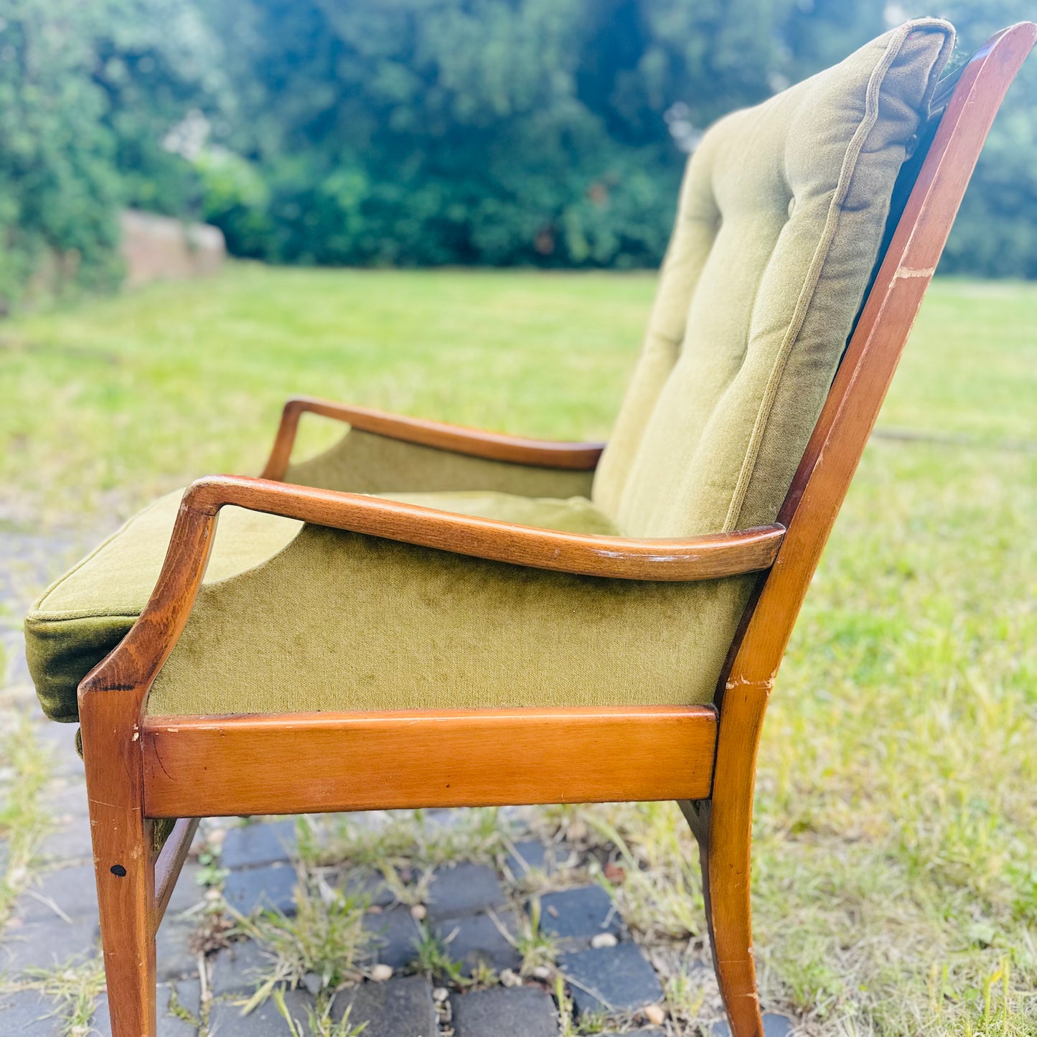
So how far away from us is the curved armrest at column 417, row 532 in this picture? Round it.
118 cm.

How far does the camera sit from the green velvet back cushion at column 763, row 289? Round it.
132 cm.

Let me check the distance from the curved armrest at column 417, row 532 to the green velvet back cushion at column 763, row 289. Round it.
40 cm.

